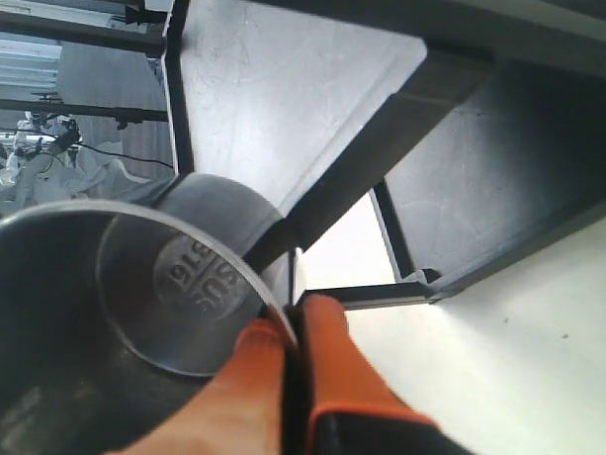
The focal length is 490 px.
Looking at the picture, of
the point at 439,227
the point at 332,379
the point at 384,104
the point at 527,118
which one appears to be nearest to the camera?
the point at 332,379

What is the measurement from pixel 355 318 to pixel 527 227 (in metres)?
0.219

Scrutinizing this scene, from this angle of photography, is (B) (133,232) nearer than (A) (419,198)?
Yes

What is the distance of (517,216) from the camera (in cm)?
28.9

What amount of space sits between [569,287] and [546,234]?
3.1 cm

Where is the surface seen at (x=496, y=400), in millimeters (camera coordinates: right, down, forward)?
(123, 110, 320)

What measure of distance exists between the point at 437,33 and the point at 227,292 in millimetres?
97

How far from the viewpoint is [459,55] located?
121 mm

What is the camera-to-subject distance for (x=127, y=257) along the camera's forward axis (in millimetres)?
154

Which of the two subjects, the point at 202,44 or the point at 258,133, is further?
the point at 202,44

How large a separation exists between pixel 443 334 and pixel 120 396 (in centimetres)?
26.3

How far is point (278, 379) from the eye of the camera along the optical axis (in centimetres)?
8.1

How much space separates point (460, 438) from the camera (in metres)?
0.350

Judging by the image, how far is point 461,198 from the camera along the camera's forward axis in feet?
1.079

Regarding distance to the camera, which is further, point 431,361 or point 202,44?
point 431,361

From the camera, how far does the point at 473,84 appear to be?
5.02 inches

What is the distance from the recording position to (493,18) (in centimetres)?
11.5

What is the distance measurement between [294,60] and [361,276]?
297mm

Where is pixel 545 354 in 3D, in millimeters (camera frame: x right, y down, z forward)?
(139, 73, 287)

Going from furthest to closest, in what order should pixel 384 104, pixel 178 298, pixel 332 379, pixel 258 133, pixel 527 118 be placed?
pixel 527 118 > pixel 258 133 > pixel 178 298 > pixel 384 104 > pixel 332 379

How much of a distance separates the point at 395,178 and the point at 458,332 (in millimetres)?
125

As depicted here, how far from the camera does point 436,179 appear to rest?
1.147ft

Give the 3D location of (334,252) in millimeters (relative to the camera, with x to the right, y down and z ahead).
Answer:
(32, 26, 500)
